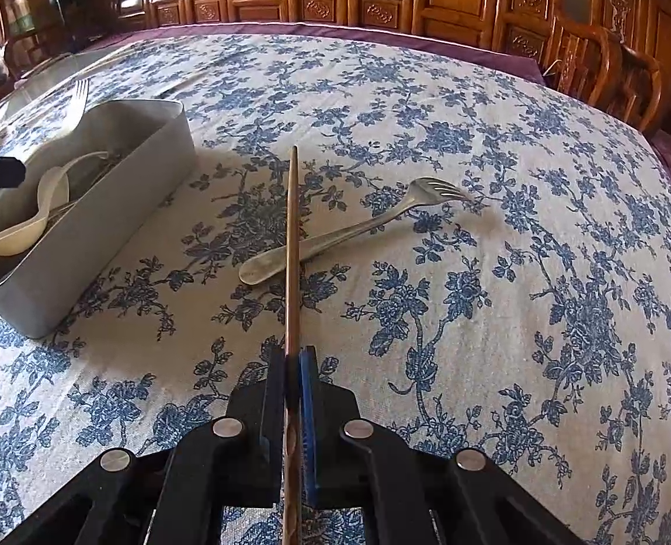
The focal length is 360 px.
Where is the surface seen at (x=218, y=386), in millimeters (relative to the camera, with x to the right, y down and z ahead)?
(-57, 57, 165)

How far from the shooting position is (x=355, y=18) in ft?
3.28

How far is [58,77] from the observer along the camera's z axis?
53.3 cm

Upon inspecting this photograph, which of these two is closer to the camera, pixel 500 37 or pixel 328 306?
pixel 328 306

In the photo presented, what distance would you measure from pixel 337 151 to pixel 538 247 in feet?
0.58

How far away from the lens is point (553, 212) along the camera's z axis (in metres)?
0.26

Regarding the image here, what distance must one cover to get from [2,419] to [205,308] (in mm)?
155

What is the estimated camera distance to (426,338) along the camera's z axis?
0.614ft

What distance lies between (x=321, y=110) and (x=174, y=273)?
230 millimetres

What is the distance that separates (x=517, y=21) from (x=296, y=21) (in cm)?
76.5

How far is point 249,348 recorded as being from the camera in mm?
180

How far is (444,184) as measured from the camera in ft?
0.84

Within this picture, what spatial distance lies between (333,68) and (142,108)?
10.50 inches

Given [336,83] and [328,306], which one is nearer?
[328,306]

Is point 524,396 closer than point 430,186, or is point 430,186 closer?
point 524,396

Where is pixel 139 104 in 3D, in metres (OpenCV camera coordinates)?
(-0.170, -0.152, 0.261)

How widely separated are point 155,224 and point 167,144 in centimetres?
6.0

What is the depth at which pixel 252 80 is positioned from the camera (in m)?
0.40

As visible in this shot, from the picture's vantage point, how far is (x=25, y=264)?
141 mm

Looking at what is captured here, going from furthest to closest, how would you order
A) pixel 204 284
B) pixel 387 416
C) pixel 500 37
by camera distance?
pixel 500 37, pixel 204 284, pixel 387 416

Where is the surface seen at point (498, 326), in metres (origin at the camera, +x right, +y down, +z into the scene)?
(0.095, 0.031, 0.192)

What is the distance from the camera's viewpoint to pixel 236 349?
17.9 centimetres

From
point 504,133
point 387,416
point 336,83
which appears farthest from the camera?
point 336,83
